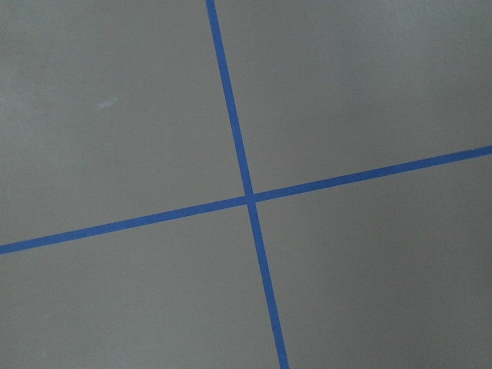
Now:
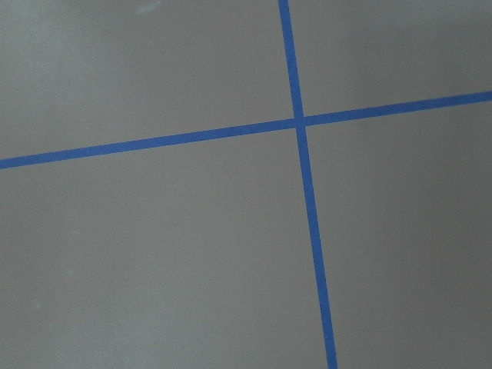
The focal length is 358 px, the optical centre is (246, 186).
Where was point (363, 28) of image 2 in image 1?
[299, 113]
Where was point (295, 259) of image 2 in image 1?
[255, 324]
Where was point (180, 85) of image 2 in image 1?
[140, 172]
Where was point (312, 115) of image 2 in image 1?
[261, 192]
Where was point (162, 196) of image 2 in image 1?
[128, 274]
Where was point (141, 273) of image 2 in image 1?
[112, 348]
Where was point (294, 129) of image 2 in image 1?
[245, 205]
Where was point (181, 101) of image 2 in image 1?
[141, 187]
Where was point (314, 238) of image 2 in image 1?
[270, 303]
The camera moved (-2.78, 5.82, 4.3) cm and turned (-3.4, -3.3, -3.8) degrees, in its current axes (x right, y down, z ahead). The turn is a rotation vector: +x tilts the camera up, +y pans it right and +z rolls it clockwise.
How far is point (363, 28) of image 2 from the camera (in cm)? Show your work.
Same point in image 1: (299, 113)
Lens distortion: small
Without the rotation = (299, 113) rotated by (3.4, 3.3, 3.8) degrees = (327, 94)
Parallax in y = 94 - 28 = 66 px
Pixels from centre = 94 - 186 = -92 px
Depth = (focal length * move down - pixels from centre * move ahead) / parallax = (358 * 5.82 - (-92) * 4.3) / 66 = (2083.56 - (-395.6)) / 66 = 2479.16 / 66 = 37.6 cm
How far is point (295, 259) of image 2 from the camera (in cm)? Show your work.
Same point in image 1: (255, 324)
Lens distortion: small
Without the rotation = (255, 324) rotated by (3.4, 3.3, 3.8) degrees = (267, 301)
Parallax in y = 301 - 259 = 42 px
Pixels from centre = 301 - 186 = 115 px
Depth = (focal length * move down - pixels from centre * move ahead) / parallax = (358 * 5.82 - 115 * 4.3) / 42 = (2083.56 - 494.5) / 42 = 1589.06 / 42 = 37.8 cm
